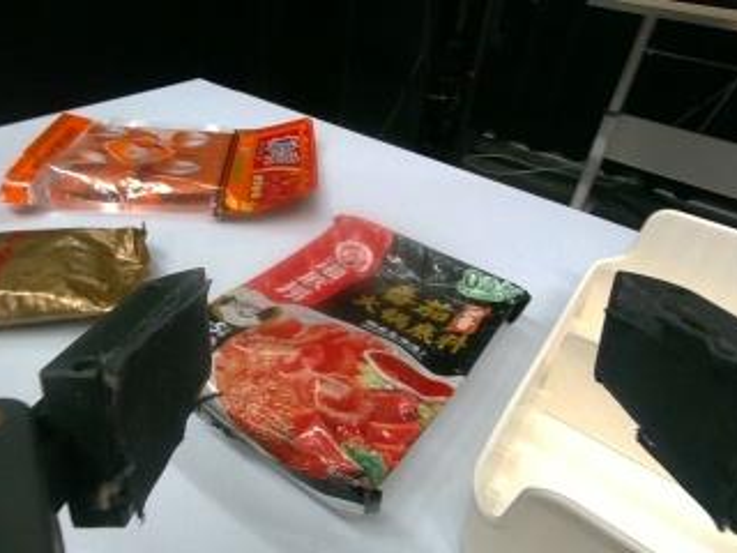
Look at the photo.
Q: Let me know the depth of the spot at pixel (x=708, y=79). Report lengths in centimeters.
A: 164.2 centimeters.
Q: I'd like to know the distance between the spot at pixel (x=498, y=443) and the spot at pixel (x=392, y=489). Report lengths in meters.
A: 0.060 meters.
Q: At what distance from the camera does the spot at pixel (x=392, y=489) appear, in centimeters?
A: 24.1 centimeters.
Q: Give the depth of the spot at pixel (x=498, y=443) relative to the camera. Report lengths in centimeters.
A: 21.6 centimeters.
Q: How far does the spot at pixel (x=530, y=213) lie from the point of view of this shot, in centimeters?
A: 48.1 centimeters.
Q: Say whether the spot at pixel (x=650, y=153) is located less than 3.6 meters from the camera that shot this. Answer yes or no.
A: Yes.
